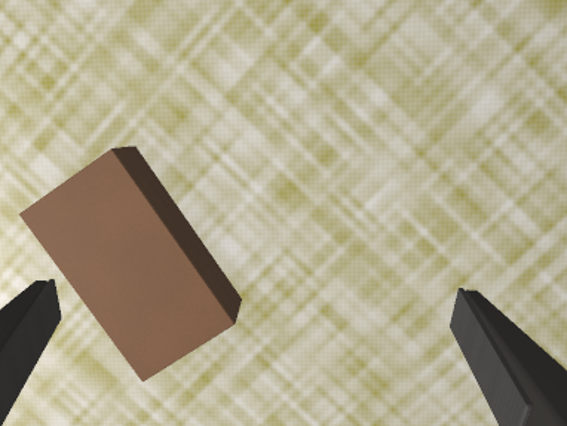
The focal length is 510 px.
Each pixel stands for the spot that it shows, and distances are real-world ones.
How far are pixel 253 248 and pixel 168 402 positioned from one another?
0.240ft

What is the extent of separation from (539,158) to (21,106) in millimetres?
191

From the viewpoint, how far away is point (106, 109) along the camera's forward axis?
7.38 inches

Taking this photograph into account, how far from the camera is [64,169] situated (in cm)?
19.1

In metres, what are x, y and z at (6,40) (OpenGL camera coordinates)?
(-0.101, 0.063, -0.184)

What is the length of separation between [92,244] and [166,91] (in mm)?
61

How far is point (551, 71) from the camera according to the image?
18.4 centimetres

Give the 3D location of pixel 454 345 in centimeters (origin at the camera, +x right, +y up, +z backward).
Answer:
(6.6, -5.1, -20.1)

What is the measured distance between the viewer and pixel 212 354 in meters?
0.203

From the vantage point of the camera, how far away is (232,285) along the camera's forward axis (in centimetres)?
19.7

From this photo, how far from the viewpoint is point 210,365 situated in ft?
0.667

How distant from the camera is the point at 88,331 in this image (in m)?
0.202

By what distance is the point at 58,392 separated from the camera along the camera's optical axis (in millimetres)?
206

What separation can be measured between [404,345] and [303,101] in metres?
0.101
